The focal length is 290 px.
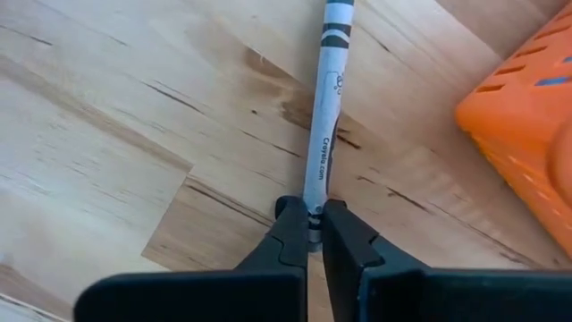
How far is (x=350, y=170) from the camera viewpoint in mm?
102

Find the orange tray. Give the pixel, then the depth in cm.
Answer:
[527, 125], 6.2 cm

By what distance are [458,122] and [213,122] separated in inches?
3.18

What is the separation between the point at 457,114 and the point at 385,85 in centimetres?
2.6

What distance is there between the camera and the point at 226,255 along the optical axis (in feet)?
0.358

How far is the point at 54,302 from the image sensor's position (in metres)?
0.112

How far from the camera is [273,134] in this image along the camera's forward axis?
97 millimetres

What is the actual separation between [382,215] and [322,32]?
66 mm

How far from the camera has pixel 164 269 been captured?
0.110 meters

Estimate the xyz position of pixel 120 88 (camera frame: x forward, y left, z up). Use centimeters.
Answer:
(9.0, 5.4, 2.3)

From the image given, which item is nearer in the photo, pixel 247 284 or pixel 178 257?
pixel 247 284

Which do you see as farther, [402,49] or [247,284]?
[402,49]

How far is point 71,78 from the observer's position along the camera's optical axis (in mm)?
88

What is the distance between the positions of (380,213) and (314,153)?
3.7cm

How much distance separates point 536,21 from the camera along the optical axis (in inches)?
3.54

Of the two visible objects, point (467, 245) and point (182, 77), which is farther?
point (467, 245)

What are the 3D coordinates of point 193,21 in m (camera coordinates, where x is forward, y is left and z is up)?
(0.085, 0.029, 0.041)

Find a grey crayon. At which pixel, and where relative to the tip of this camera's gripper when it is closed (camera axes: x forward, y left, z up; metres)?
(323, 125), offset (-0.020, 0.001, 0.029)

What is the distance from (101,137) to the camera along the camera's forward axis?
9.4cm
